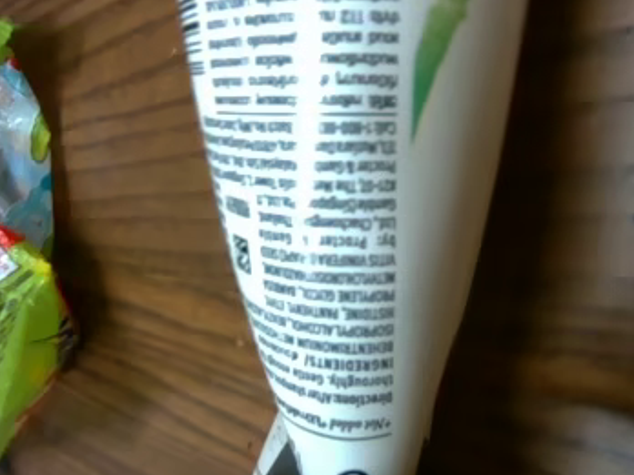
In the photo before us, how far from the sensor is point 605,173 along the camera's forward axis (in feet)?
0.293

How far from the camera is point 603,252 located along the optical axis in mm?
92

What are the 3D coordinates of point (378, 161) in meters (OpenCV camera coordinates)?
(0.006, -0.008, 0.060)

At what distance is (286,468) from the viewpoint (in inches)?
3.12

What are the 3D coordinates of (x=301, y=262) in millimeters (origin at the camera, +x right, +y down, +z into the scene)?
(-2, 3, 63)

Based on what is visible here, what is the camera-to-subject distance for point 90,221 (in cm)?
19.2

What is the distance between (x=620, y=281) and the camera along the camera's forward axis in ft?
0.298

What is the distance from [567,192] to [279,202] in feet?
0.179

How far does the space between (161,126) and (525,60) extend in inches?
3.88

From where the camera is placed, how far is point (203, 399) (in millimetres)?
173

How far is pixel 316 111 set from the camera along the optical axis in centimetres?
5.9

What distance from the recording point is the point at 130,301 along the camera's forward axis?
187 mm

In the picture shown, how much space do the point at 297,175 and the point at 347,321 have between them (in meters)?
0.017

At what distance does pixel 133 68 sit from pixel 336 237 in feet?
0.393

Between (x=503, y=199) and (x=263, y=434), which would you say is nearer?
(x=503, y=199)

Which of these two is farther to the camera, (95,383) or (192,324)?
(95,383)

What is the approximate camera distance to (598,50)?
87mm

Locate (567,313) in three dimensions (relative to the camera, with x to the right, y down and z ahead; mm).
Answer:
(43, 13, 98)

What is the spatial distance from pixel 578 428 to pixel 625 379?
1.3cm

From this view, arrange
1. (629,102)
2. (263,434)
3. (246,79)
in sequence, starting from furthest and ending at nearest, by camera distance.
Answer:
(263,434) > (629,102) > (246,79)

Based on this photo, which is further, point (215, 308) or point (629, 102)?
point (215, 308)

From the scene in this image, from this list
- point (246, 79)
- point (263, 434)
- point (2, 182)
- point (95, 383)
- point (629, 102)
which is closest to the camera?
point (246, 79)

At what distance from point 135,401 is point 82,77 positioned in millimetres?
103
